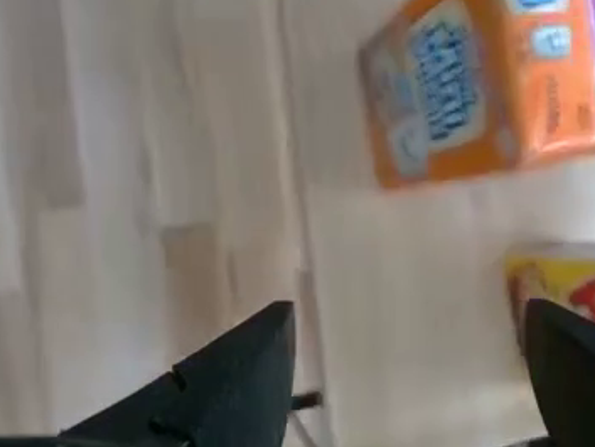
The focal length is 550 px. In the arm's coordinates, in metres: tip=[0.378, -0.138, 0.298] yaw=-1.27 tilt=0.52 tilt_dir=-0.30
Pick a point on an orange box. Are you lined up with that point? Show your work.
Orange box: pixel (491, 64)
Where the gripper would land: (252, 278)
Gap right in the picture ≈ 0.044 m
Gap up in the picture ≈ 0.074 m
Picture right, in the arm's axes = (cos(yaw), sin(yaw)) = (cos(-1.27), sin(-1.27)) = (0.296, -0.955)
Picture up, in the arm's axes = (-sin(yaw), cos(yaw)) = (0.955, 0.296)
Move = gap right × picture right + gap up × picture up = 0.044 × (0.296, -0.955) + 0.074 × (0.955, 0.296) = (0.084, -0.020) m
Goal = tip + move = (0.378, -0.138) + (0.084, -0.020) = (0.462, -0.158) m
Distance to move = √(0.084² + (-0.020)²) = 0.086 m
Lined up (within 0.02 m)? 0.086 ≥ 0.02, so no
